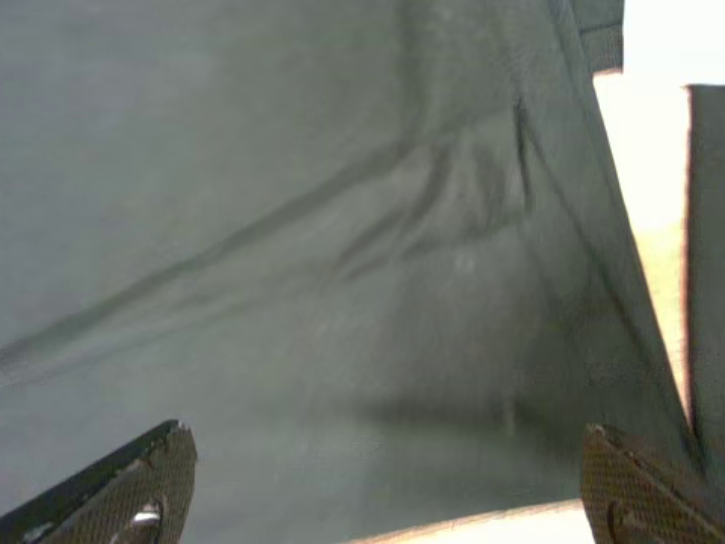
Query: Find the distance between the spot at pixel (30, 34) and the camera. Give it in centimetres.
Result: 24.0 cm
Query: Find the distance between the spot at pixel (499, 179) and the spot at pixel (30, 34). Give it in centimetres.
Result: 23.2 cm
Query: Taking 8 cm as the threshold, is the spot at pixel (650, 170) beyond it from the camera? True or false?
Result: True
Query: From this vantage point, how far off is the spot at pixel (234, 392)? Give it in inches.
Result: 8.9 in
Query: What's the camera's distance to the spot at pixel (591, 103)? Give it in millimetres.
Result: 164 mm
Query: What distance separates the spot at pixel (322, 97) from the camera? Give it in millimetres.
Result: 196 mm
